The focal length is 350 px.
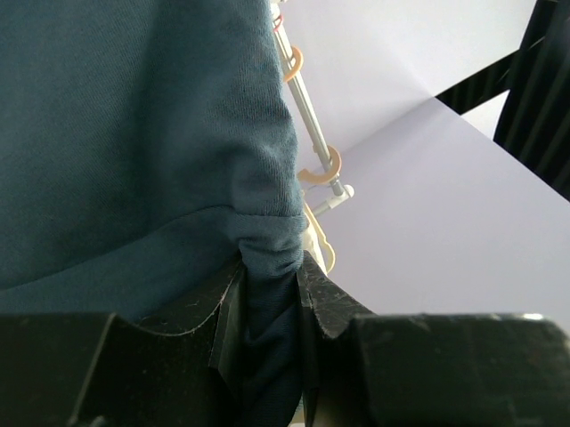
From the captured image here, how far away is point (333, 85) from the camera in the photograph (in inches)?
31.88

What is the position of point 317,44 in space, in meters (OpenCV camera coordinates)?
(0.061, -0.359, 0.712)

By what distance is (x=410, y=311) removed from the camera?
30.28 inches

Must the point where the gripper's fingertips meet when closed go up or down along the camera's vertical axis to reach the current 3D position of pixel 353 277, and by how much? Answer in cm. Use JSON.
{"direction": "down", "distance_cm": 12.7}

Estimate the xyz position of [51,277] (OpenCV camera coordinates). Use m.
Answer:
(-0.097, 0.024, 0.141)

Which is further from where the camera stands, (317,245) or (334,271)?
(334,271)

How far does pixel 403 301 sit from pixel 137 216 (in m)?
0.740

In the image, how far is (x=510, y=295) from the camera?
0.717 metres

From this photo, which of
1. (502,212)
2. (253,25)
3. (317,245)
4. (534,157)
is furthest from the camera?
(534,157)

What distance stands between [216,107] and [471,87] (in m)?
3.004

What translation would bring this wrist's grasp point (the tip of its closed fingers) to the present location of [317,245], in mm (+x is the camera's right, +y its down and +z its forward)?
(57, 29, 445)

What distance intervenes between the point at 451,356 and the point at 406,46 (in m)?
0.925

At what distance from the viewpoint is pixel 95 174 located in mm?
133

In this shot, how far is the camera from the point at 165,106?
128 millimetres

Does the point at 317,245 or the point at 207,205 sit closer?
the point at 207,205

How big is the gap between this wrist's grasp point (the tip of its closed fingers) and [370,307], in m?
0.706

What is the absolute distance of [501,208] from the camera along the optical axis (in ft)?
2.609

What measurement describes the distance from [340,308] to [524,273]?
0.812 meters

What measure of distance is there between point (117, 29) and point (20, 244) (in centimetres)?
9.1

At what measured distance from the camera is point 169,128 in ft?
0.418

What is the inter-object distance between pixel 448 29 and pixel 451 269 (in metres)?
0.569

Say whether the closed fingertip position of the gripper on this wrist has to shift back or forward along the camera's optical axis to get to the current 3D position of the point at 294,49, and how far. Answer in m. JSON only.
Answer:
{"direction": "forward", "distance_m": 0.283}

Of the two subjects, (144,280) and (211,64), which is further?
(144,280)

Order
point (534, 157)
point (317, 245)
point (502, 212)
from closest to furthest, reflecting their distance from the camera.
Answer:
point (317, 245), point (502, 212), point (534, 157)

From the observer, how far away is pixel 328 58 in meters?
0.748

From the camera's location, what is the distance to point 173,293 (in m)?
0.138

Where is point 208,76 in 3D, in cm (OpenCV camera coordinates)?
(-2.6, -4.7, 11.4)
